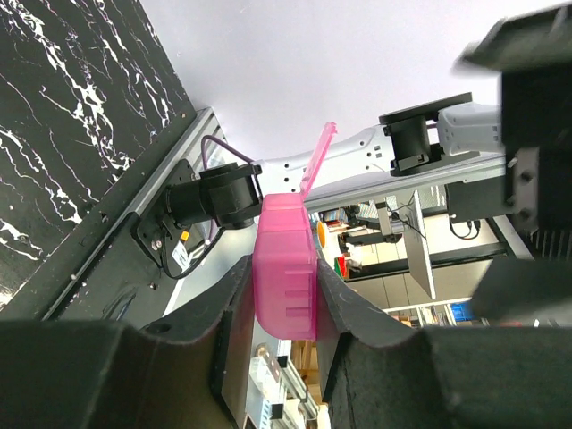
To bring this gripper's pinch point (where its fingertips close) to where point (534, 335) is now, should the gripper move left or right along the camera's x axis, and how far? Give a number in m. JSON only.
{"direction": "right", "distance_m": 0.027}

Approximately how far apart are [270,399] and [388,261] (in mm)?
5169

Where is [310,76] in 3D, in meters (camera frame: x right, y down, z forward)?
(0.047, -0.285, 0.699)

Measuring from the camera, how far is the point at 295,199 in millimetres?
186

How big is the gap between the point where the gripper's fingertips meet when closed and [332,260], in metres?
1.43

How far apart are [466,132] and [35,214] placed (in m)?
0.42

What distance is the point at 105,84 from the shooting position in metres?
0.45

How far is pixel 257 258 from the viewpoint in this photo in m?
0.13

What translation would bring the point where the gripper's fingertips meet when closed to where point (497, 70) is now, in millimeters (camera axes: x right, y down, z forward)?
(99, -88, 10)

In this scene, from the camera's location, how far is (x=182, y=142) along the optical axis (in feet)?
2.01

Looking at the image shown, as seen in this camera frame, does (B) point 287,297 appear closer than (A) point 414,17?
Yes

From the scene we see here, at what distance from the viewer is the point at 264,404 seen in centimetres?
68.5

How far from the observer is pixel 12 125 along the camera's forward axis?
31.7 cm

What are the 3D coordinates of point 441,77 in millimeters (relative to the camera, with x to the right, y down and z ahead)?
(304, -278, 683)

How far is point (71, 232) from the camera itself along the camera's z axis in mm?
354

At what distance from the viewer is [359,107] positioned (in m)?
0.73

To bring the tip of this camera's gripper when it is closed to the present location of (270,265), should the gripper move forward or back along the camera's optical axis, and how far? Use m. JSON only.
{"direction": "back", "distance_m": 0.024}

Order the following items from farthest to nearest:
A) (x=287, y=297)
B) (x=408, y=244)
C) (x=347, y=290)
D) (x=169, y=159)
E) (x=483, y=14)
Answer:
(x=408, y=244), (x=483, y=14), (x=169, y=159), (x=287, y=297), (x=347, y=290)

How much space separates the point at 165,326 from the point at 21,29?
0.42 metres

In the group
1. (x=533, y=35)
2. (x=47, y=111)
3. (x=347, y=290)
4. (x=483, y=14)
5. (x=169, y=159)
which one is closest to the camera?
(x=347, y=290)

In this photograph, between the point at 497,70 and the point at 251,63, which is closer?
the point at 497,70

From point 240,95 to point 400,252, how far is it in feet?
17.25

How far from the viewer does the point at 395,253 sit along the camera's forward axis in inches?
219.41

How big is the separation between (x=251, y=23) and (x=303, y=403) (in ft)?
2.77

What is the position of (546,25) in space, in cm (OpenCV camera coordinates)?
(11.3, -8.4, 15.0)

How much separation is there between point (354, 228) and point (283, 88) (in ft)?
2.93

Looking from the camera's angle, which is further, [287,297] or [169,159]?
[169,159]
